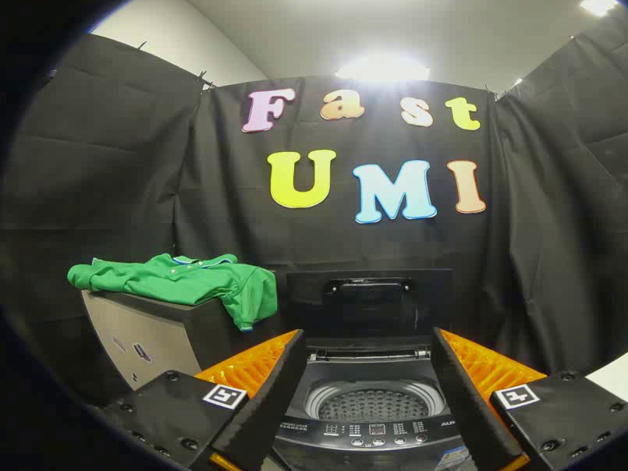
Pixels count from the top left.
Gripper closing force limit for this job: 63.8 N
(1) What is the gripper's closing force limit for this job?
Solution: The gripper's closing force limit is 63.8 N.
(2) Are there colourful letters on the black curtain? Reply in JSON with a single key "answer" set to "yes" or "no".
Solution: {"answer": "yes"}
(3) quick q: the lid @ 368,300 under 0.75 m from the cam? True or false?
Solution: true
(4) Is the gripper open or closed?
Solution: It is open.
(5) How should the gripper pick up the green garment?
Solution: Pinch a loose fold of the fabric firmly and lift it slowly so it doesn't snag or slip.
